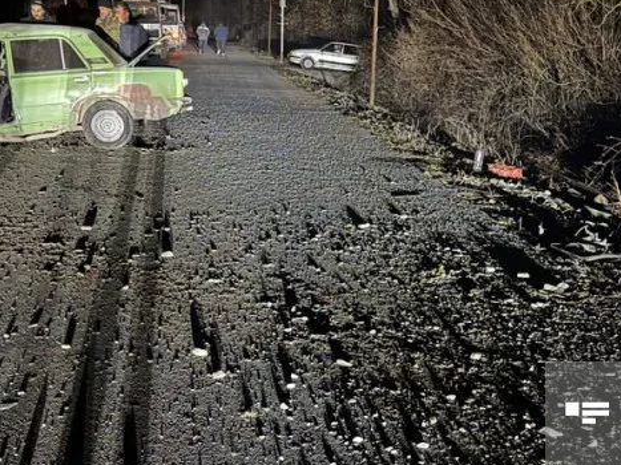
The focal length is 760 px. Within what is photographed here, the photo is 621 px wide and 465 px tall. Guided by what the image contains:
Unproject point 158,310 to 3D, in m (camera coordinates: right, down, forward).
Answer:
(-1.11, 0.58, 5.82)

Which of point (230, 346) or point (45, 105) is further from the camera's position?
point (45, 105)

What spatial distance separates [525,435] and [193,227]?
174 inches

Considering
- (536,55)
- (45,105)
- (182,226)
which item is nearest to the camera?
(182,226)

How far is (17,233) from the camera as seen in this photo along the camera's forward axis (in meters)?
7.54

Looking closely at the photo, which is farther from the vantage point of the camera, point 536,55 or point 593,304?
point 536,55

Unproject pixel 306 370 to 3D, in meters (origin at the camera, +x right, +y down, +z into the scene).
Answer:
(-0.01, 0.90, 4.98)

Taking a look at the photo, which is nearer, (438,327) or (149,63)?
(438,327)

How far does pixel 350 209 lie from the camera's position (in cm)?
871

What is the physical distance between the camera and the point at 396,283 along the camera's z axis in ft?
21.2

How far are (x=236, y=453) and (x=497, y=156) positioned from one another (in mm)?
9470

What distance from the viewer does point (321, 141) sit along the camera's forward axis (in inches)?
518

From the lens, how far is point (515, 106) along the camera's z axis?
1605 centimetres

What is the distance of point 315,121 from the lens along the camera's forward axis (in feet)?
51.6

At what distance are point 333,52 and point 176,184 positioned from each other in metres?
23.0

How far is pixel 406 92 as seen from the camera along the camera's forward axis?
2065cm

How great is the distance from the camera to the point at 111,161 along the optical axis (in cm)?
1068

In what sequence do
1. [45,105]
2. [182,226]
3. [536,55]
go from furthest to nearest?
[536,55] > [45,105] > [182,226]

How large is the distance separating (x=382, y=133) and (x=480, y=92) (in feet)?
12.0

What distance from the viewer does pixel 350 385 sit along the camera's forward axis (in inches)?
189

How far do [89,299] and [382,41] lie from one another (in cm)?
2650

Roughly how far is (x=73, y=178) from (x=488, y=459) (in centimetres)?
703

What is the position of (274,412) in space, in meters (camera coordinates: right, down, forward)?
(-0.20, 1.05, 4.48)
